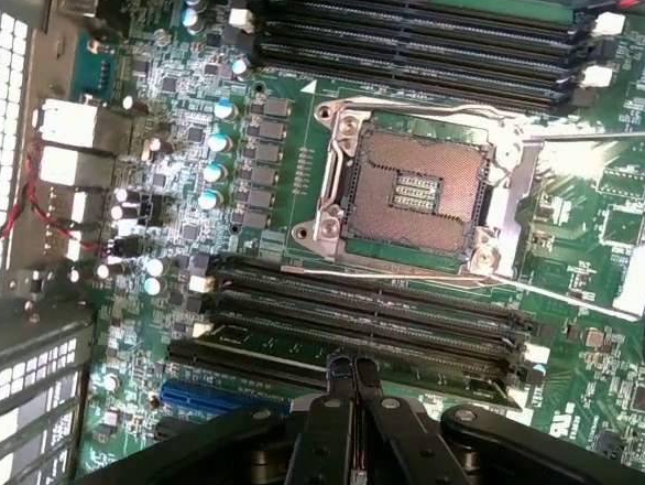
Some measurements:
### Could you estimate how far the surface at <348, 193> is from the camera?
around 20 cm

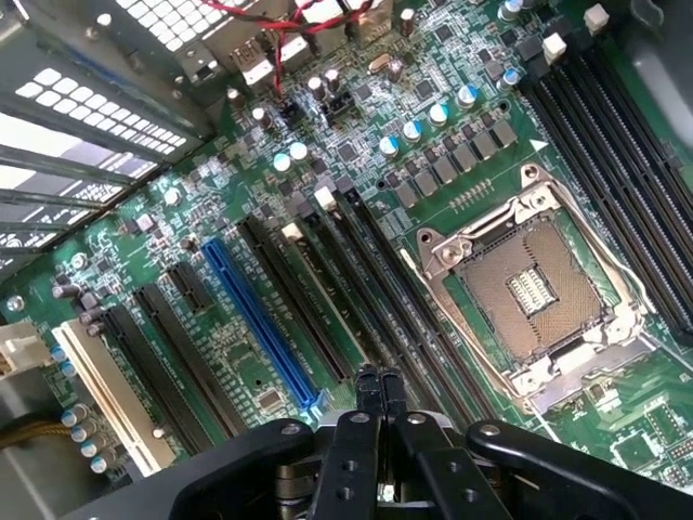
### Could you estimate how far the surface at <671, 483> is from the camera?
around 20 cm

